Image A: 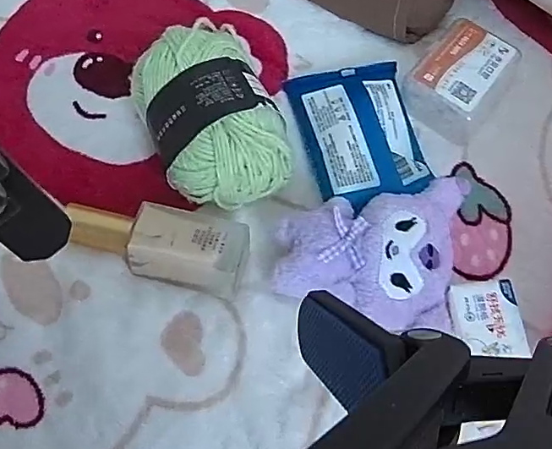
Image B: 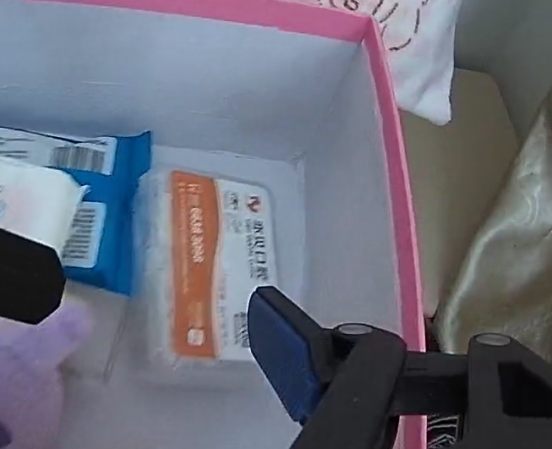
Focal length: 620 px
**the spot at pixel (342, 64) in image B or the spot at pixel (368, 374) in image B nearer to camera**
Out of the spot at pixel (342, 64) in image B and the spot at pixel (368, 374) in image B, closest to the camera is the spot at pixel (368, 374) in image B.

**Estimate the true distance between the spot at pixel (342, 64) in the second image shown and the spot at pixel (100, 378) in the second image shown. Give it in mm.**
The actual distance between the spot at pixel (342, 64) in the second image shown and the spot at pixel (100, 378) in the second image shown is close to 169 millimeters.

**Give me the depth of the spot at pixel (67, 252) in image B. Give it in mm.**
The camera sees the spot at pixel (67, 252) in image B at a depth of 256 millimeters.

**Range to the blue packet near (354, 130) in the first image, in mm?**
From the lens, the blue packet near (354, 130) in the first image is about 398 millimeters away.

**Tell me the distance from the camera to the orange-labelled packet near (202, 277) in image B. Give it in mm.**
From the look of it, the orange-labelled packet near (202, 277) in image B is 246 millimeters from the camera.

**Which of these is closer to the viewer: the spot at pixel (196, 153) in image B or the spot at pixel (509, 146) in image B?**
Depth-wise, of the spot at pixel (196, 153) in image B and the spot at pixel (509, 146) in image B, the nearer is the spot at pixel (196, 153) in image B.

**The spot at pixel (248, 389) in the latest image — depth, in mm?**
The distance from the camera to the spot at pixel (248, 389) in the latest image is 273 millimeters.

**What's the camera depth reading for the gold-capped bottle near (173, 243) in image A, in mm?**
From the lens, the gold-capped bottle near (173, 243) in image A is about 341 millimeters away.

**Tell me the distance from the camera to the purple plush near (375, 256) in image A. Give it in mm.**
The depth at the purple plush near (375, 256) in image A is 336 millimeters.

